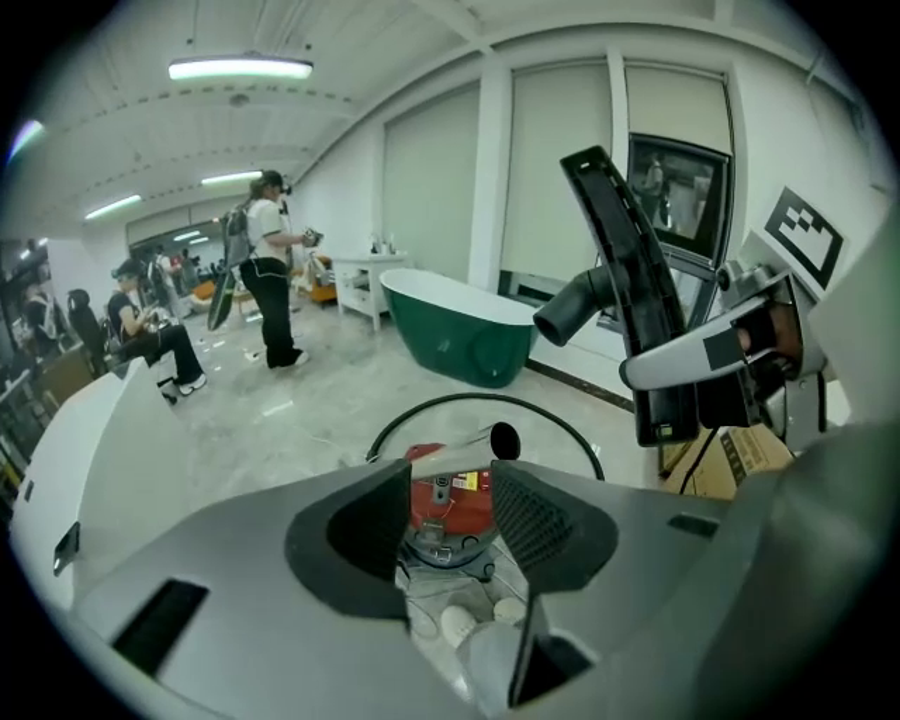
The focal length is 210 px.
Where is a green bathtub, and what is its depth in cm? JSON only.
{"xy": [457, 324], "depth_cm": 126.0}
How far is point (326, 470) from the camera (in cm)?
83.0
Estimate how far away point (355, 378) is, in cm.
145.6
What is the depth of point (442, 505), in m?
0.388
